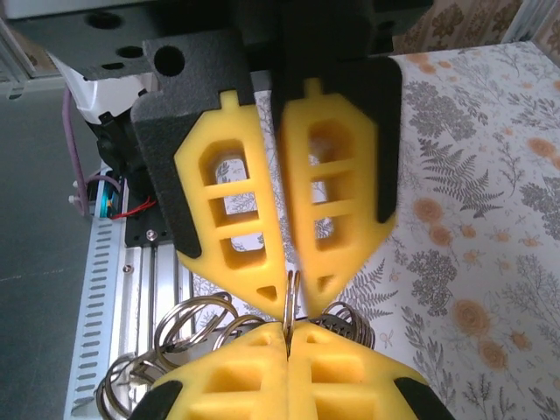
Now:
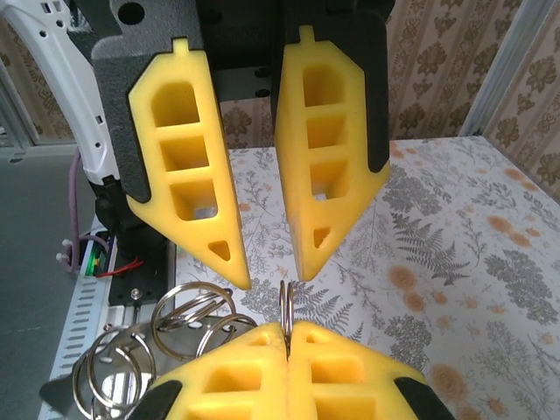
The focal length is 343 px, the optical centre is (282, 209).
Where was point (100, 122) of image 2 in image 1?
hidden
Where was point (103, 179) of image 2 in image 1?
[100, 117]
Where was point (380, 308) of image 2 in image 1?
[403, 243]
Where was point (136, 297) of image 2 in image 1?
[151, 238]
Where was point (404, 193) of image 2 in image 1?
[434, 116]
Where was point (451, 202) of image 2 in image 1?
[487, 124]
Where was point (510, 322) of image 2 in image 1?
[543, 255]
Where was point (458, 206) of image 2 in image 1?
[496, 129]
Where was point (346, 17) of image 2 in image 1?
moved
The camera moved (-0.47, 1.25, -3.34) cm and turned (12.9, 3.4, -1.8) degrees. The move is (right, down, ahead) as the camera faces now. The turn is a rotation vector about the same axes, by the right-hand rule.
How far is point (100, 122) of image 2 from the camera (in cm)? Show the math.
Same point in image 1: hidden, so can't triangulate
Estimated depth: about 36.5 cm
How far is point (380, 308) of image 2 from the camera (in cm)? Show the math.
Same point in image 1: (403, 243)
Lens distortion: small
Corrected for the turn = (403, 243) rotated by (-12.9, -3.4, 1.8) degrees = (384, 326)
Shift in y = 326 - 308 = 18 px
Pixels from centre = 326 - 209 = 117 px
Depth = (focal length * move down - pixels from centre * move ahead) / shift = (343 * 1.25 - 117 * (-3.34)) / 18 = (428.75 - (-390.78)) / 18 = 819.53 / 18 = 45.5 cm
